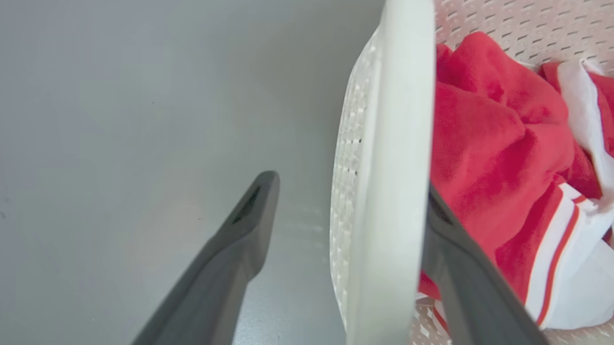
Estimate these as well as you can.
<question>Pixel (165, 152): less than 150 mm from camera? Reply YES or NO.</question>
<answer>NO</answer>
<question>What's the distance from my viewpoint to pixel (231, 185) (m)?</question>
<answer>Roughly 0.213 m from the viewpoint.</answer>
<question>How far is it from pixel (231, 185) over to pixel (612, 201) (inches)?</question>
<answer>The distance is about 8.5 in.</answer>
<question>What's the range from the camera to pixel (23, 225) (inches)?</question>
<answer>Its depth is about 7.8 in.</answer>
